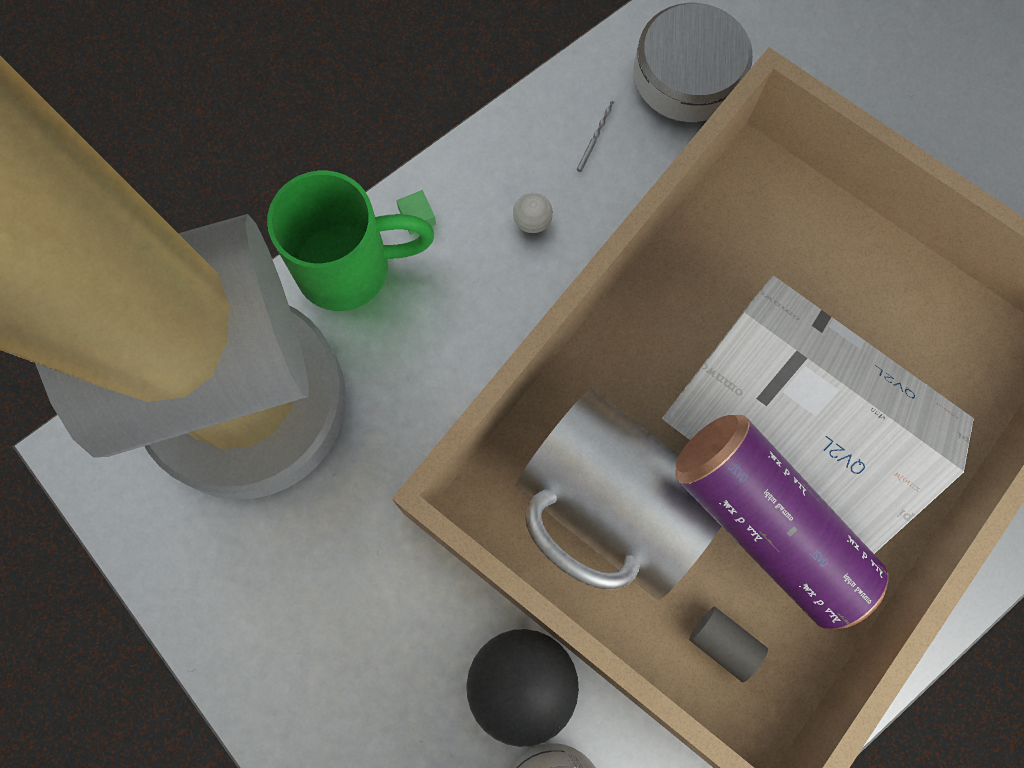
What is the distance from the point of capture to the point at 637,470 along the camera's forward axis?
1.876 ft

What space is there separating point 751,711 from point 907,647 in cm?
11.2

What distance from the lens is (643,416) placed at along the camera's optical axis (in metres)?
0.66

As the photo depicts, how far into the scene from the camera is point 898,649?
1.831 ft

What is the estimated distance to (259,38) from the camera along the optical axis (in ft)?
5.15

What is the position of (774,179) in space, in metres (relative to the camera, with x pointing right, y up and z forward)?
(0.196, 0.152, 0.711)

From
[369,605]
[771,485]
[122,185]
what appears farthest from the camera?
[369,605]

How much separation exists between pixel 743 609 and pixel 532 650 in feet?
0.51

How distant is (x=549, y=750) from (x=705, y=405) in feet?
0.75

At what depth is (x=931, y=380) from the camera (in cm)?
67.2

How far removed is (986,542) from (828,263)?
8.92 inches

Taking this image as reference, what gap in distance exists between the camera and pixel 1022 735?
1302 millimetres

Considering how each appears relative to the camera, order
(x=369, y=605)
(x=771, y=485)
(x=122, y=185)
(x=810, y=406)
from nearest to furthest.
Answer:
(x=122, y=185), (x=771, y=485), (x=810, y=406), (x=369, y=605)

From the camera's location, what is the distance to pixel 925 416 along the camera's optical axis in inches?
22.24

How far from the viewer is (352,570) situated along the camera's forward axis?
2.088 feet

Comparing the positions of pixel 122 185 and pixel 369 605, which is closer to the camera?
pixel 122 185

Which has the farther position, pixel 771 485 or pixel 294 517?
pixel 294 517

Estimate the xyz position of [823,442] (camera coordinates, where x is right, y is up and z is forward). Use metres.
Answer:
(0.186, -0.035, 0.569)

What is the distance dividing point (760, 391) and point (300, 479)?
30.7 cm

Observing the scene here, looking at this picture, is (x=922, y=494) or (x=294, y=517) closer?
(x=922, y=494)

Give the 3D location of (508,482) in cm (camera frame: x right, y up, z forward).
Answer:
(-0.2, -6.7, 65.0)

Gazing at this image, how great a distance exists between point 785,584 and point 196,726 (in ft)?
3.31

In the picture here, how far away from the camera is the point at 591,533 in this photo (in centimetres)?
58.3
